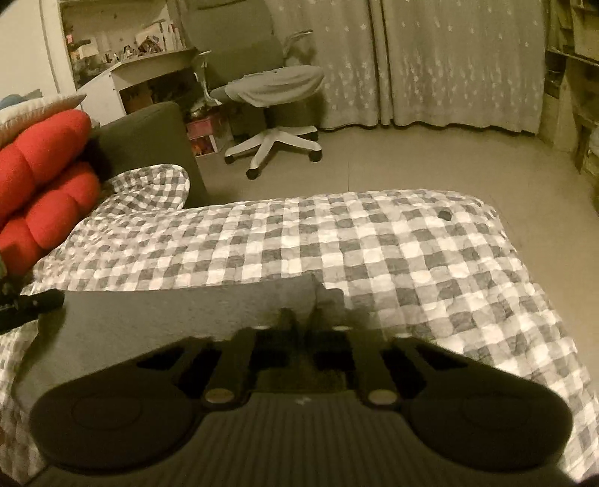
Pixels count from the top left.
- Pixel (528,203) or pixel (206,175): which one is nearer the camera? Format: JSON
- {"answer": "pixel (528,203)"}
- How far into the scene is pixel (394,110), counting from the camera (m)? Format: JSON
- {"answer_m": 1.49}
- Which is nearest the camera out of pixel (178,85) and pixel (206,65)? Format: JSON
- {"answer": "pixel (206,65)"}
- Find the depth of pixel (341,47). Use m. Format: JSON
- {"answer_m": 1.31}
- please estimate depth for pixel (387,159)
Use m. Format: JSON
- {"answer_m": 1.30}
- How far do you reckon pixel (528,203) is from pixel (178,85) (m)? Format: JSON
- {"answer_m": 2.09}
